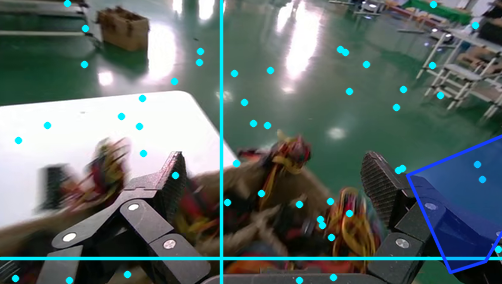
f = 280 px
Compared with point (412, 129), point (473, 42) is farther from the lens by 656 millimeters.
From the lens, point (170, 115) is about 901 millimeters away.
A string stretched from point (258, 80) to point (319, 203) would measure 2384 millimeters.
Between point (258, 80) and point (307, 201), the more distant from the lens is point (258, 80).
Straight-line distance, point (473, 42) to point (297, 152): 4064 millimeters.
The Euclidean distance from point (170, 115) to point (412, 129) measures 2472 millimeters.
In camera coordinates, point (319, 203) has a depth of 386 millimeters.
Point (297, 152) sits 368 millimeters from the camera.
